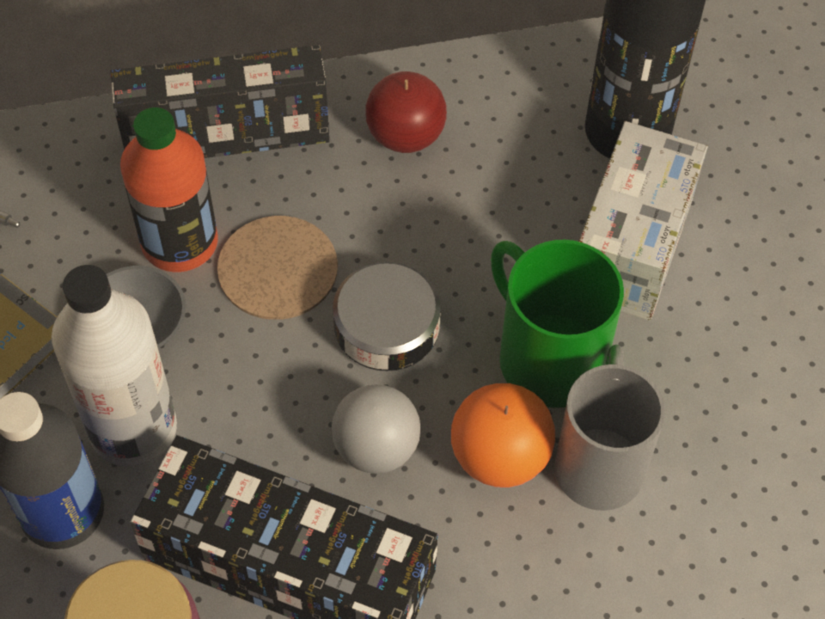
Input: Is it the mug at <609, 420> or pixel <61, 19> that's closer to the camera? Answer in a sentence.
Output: The mug at <609, 420> is nearer.
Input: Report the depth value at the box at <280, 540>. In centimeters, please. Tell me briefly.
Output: Depth: 107.0 centimetres.
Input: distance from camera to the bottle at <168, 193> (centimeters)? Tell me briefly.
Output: Somewhere near 117.4 centimetres.
